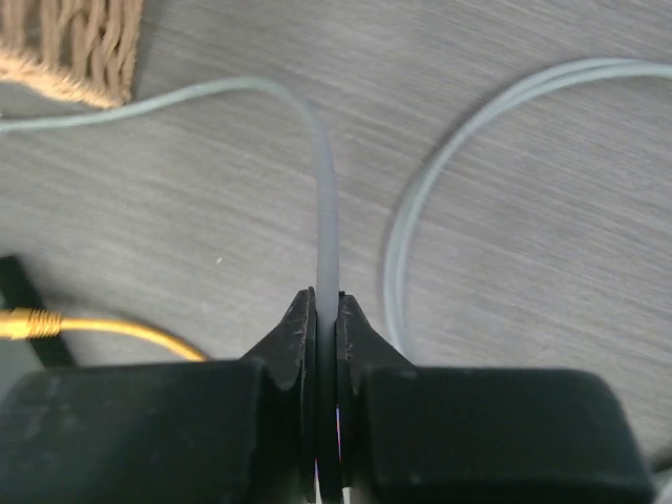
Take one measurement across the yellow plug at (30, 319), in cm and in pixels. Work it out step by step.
Actual span ≈ 1.6 cm
Edge pixels: (30, 310), (30, 337)
Span in the image = 337 − 310 = 27 px
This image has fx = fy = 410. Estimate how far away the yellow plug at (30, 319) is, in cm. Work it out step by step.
Depth = focal length × actual span ÷ span in the image = 410 × 1.6 ÷ 27 = 24.3 cm
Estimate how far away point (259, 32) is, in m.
0.235
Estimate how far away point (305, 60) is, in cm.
23.7
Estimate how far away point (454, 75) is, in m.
0.240
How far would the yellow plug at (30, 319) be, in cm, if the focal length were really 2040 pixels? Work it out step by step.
Depth = focal length × actual span ÷ span in the image = 2040 × 1.6 ÷ 27 = 120.9 cm
